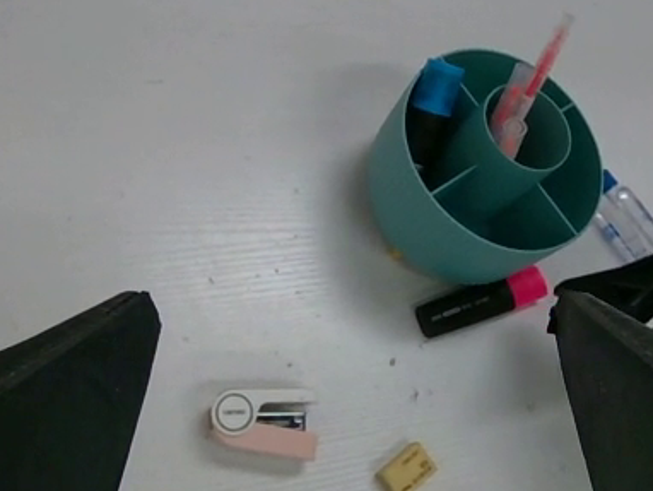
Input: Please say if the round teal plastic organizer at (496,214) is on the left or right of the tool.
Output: right
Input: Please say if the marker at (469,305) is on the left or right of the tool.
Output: right
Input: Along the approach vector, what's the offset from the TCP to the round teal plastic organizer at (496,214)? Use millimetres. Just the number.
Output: 218
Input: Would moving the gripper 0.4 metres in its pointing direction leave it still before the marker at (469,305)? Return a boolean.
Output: false
